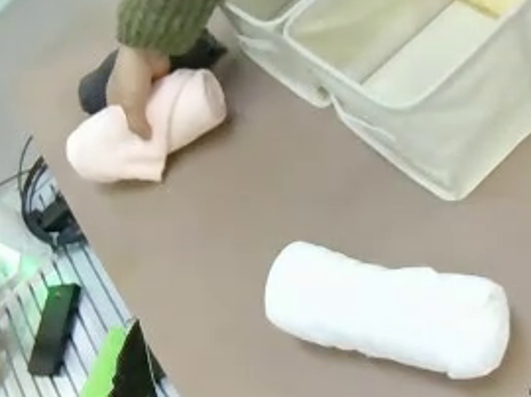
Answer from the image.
Measure the width of the white roll at pixel (421,317) from the image. [millimeters] Just about 75 mm.
What's the distance to the white roll at pixel (421,317) from the camera position (millimeters)? 555 mm from the camera.
